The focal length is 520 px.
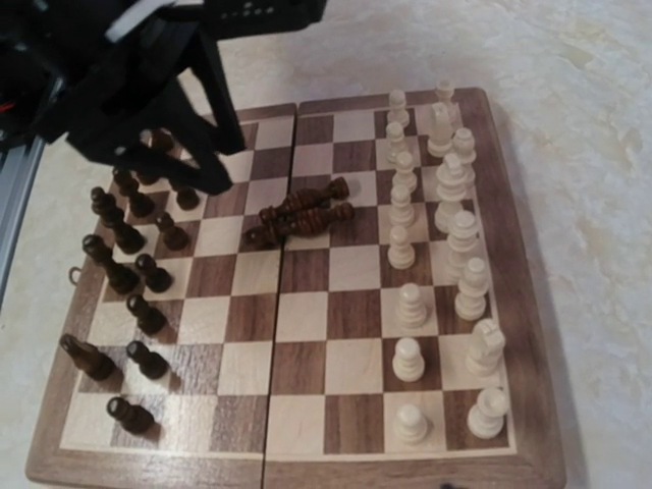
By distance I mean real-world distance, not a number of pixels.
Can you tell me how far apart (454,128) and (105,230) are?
0.851 feet

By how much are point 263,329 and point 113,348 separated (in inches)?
3.71

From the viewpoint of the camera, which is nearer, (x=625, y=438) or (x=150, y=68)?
(x=150, y=68)

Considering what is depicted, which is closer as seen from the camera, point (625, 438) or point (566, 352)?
point (625, 438)

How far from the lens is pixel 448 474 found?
22.6 centimetres

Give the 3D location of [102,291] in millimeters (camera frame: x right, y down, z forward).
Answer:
(-143, 31, 324)

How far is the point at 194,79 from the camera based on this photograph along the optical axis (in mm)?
493

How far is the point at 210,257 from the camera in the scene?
1.065 ft

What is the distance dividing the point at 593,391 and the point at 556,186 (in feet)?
0.485

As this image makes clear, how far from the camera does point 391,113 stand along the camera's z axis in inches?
14.17

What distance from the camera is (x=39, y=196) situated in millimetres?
432

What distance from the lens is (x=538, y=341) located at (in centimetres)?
25.6

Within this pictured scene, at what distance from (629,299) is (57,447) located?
34.5 cm

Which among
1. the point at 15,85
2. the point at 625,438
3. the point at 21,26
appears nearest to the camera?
the point at 21,26

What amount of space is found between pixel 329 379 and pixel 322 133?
0.612 feet

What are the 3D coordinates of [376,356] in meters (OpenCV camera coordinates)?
(0.029, 0.058, 0.267)

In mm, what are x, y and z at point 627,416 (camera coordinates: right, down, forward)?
(164, 92, 247)

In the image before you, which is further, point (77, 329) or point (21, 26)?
point (77, 329)

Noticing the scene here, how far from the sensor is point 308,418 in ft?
0.831

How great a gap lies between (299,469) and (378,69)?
1.134 ft

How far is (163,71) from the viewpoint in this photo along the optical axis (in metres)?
0.225

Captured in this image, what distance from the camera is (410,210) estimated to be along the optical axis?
1.005 feet

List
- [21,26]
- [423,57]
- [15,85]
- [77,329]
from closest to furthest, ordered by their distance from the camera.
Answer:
[21,26]
[77,329]
[423,57]
[15,85]
